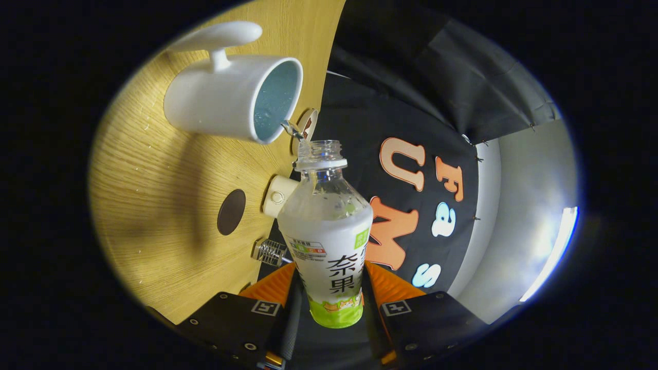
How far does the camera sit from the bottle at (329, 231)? 8.1 centimeters
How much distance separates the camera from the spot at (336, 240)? 8.3 centimeters
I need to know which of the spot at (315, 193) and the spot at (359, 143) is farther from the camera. The spot at (359, 143)
